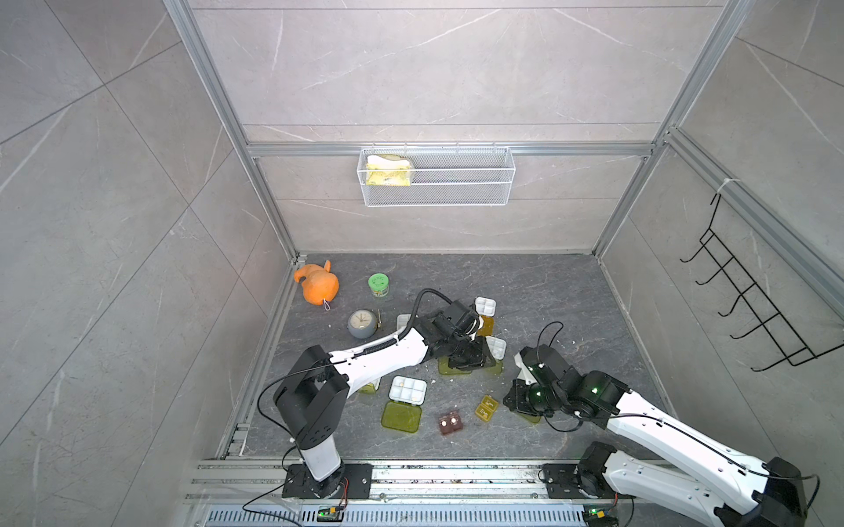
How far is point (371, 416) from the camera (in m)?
0.853
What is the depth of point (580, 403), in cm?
54.0
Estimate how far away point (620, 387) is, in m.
0.538
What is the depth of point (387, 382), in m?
0.906
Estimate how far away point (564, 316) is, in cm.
105.2
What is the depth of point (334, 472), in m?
0.642
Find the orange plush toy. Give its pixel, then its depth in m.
(320, 285), 1.030 m
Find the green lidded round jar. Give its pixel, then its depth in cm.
(378, 283), 107.6 cm
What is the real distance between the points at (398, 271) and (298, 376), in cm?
73.0
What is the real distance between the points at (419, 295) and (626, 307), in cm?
83.2
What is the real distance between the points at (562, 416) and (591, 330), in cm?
30.8
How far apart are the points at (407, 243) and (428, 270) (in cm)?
14.8
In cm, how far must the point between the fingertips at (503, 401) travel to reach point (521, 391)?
10.4
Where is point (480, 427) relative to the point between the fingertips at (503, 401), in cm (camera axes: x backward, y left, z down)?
-6.5, 4.5, 9.3
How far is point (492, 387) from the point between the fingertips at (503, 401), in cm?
12.5
